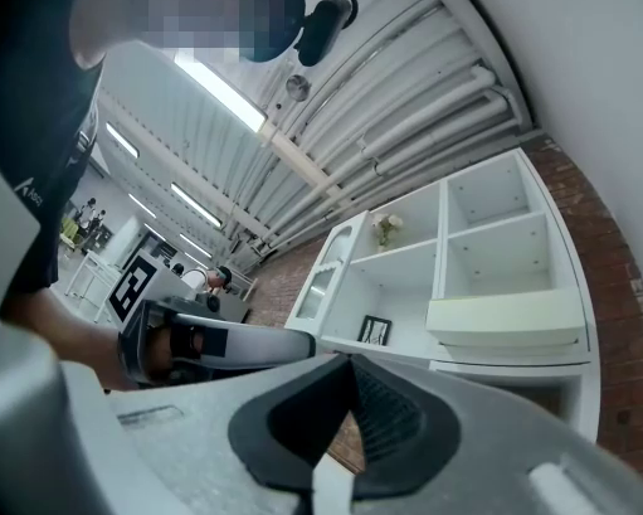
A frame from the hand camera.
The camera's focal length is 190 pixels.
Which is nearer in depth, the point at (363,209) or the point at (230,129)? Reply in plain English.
That would be the point at (363,209).
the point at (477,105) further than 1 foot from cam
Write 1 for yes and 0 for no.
1
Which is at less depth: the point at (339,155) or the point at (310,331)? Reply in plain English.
Looks like the point at (310,331).
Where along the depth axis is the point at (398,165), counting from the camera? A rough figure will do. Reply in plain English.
4 feet.
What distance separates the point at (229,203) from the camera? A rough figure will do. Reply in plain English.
The depth is 13 feet.
